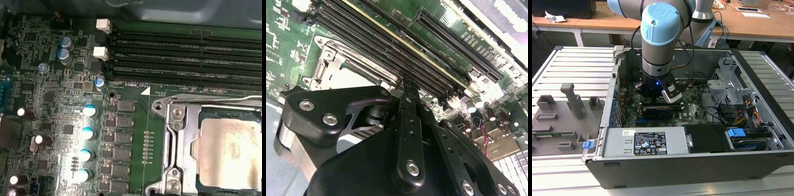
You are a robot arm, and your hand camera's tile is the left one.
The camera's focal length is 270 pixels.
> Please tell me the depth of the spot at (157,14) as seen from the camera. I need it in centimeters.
19.7 cm.
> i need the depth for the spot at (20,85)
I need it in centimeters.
19.1 cm.
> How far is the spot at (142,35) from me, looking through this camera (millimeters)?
192 mm.
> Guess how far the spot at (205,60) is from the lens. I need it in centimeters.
18.8 cm.
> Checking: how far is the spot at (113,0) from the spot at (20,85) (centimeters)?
8.6 cm.
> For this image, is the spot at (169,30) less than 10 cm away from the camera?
No.
